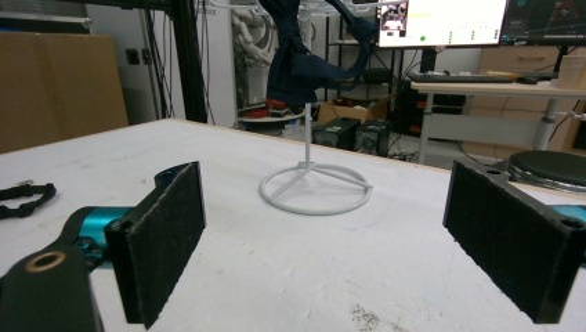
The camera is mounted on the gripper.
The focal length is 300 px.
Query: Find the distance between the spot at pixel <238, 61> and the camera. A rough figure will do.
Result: ~3.0 meters
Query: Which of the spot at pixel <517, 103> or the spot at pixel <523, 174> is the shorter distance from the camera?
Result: The spot at pixel <523, 174>
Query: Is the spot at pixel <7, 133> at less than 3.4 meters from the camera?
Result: Yes
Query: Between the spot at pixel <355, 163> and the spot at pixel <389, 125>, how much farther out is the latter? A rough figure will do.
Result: ~1.5 meters
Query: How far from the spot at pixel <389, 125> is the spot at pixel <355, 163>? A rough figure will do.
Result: ~1.6 meters
